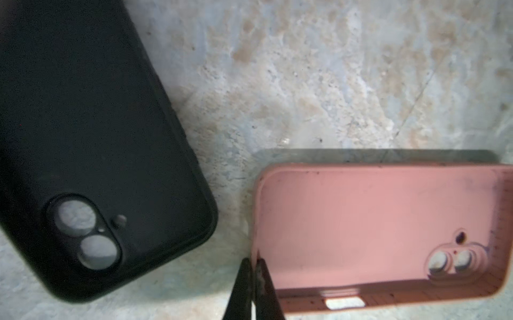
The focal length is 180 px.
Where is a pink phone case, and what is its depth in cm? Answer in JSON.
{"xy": [374, 235], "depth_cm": 10.1}
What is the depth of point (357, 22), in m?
0.083
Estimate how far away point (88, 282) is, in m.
0.081
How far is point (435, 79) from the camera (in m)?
0.092
